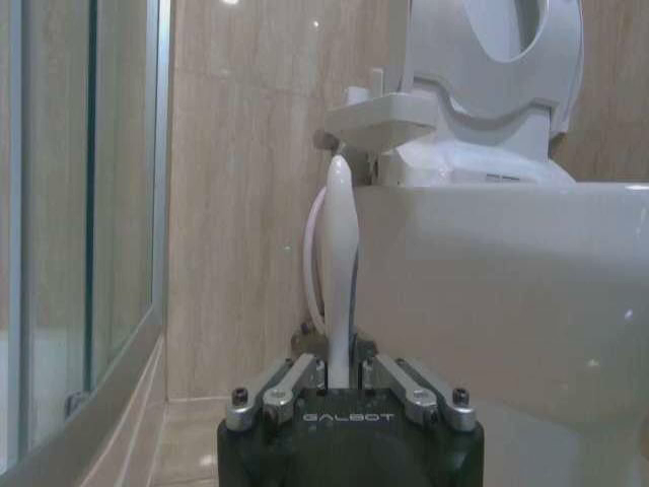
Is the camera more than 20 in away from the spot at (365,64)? yes
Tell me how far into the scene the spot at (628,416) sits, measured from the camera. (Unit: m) 0.321 m
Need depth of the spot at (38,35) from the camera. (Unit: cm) 32.9 cm
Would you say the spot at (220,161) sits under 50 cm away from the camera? no
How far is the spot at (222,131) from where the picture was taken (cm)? 82.8 cm
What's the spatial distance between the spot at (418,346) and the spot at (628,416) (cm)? 22.1 cm
